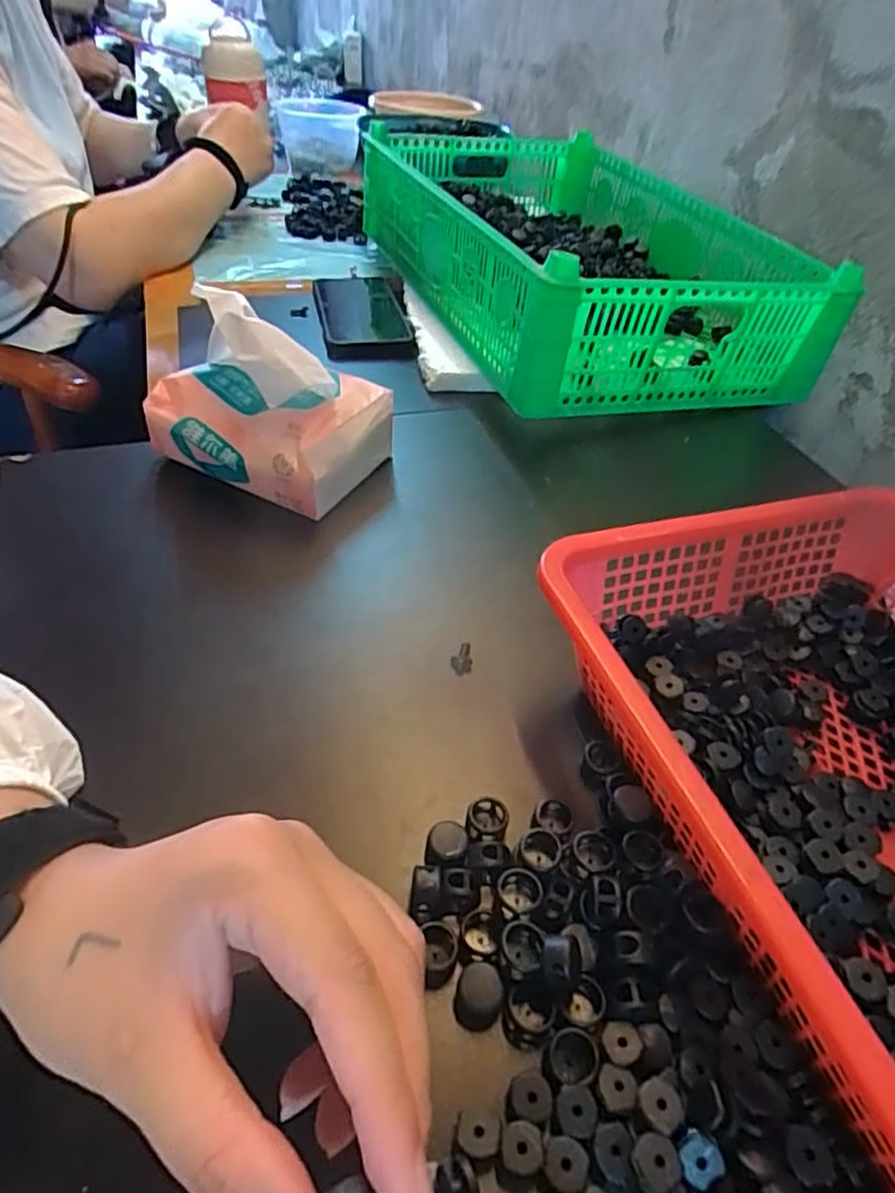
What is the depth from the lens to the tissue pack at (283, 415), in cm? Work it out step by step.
Opposite edges: (166, 372), (384, 463)
Actual span parallel to the image plane ≈ 15.3 cm
Apparent span = √((384 − 166)² + (463 − 372)²) = 236 px
Focal length ≈ 660 px
Depth = focal length × actual span / apparent span = 660 × 15.3 / 236 = 42.8 cm
